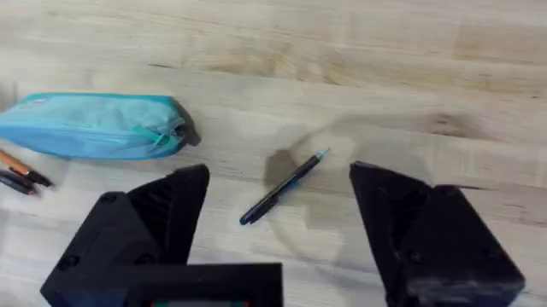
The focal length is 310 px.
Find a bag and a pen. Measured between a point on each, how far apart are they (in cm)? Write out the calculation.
Bag: at (96, 126), depth ≈ 33.2 cm
Pen: at (267, 203), depth ≈ 39.3 cm
Difference in the image plane ≈ 20.2 cm
Depth difference = 39.3 - 33.2 = 6.1 cm
Straight-line distance = √(difference in the image plane² + depth difference²) = √(20.2² + 6.1²) = 21.1 cm
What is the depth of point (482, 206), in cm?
37.0
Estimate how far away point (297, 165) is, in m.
0.395
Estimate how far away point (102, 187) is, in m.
0.427
